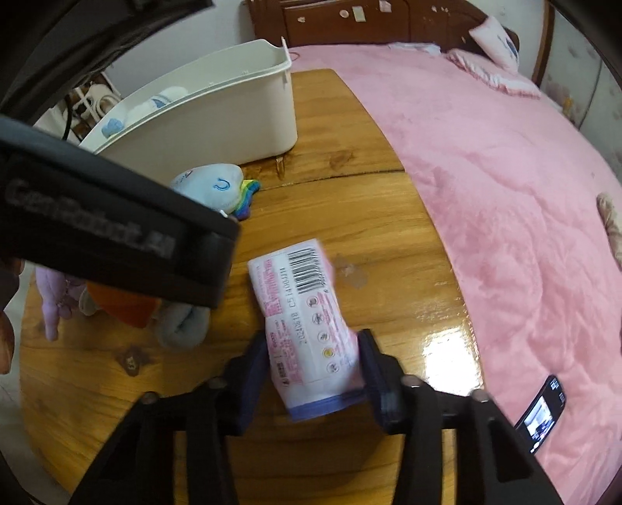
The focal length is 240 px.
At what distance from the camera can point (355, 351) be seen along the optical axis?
10.5 centimetres

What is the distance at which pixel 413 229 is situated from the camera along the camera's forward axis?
0.137 meters

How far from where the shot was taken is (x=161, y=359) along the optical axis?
0.443 feet

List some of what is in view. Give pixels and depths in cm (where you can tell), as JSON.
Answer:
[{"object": "barcode", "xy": [306, 270], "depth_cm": 12.3}, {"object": "pink bed", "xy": [505, 175]}]

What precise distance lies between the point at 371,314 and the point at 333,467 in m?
0.086

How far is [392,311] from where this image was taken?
0.120m

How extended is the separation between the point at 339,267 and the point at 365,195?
0.056 m

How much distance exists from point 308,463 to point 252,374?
66 mm

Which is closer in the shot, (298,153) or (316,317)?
(316,317)

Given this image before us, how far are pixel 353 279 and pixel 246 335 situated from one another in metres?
0.069

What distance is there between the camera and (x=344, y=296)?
13.0 cm

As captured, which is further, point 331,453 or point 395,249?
point 395,249

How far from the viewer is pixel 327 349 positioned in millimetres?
104

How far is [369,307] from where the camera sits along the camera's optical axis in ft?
0.408

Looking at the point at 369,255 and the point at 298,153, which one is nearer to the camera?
the point at 369,255

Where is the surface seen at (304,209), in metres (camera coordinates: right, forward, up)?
(-0.006, 0.160, 0.042)

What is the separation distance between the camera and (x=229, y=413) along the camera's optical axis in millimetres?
65

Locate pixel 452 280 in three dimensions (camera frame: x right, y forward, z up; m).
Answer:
(0.078, 0.118, -0.006)
